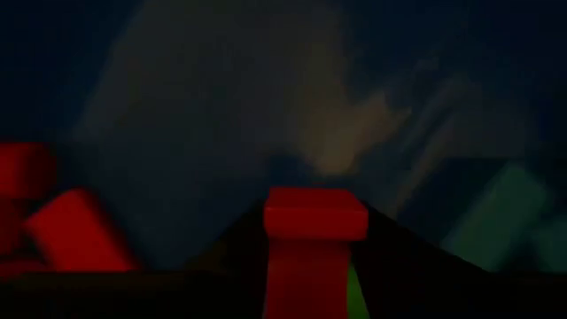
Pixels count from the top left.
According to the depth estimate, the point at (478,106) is 15.9 centimetres from the camera.
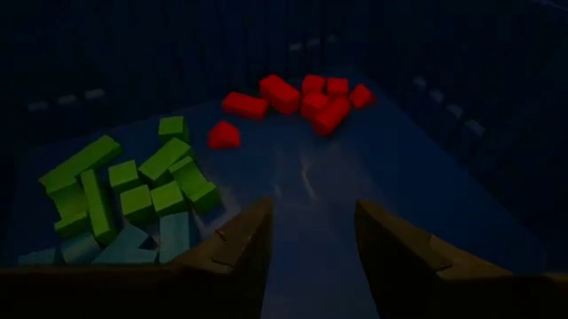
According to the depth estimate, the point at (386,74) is 44.1 centimetres from the camera.
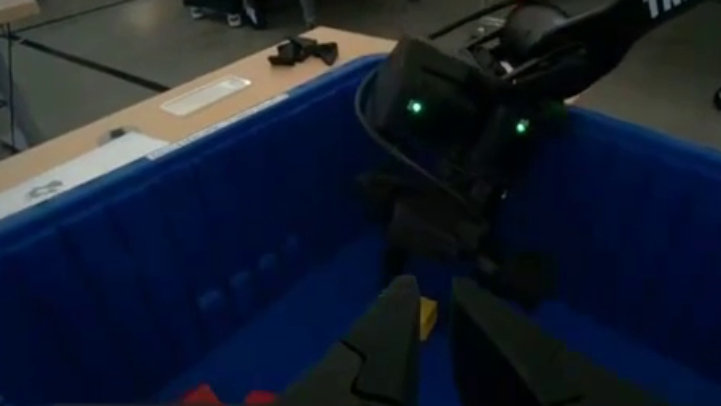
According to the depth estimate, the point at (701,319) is 40.8 centimetres from the camera.
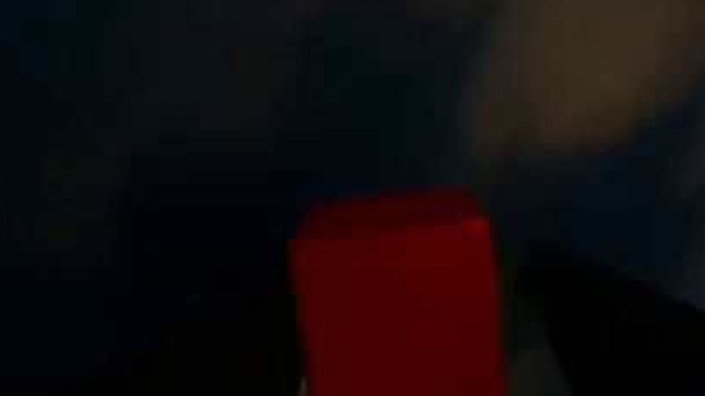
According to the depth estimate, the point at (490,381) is 8.4 centimetres from the camera.
